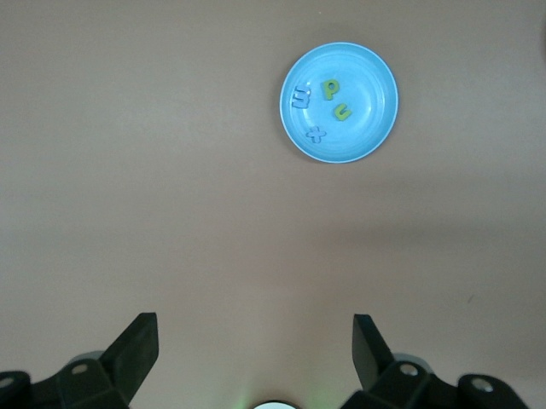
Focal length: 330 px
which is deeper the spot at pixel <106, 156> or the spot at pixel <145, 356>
the spot at pixel <106, 156>

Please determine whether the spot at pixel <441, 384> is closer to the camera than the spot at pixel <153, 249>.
yes

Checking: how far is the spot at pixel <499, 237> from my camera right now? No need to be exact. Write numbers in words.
six hundred seventeen millimetres

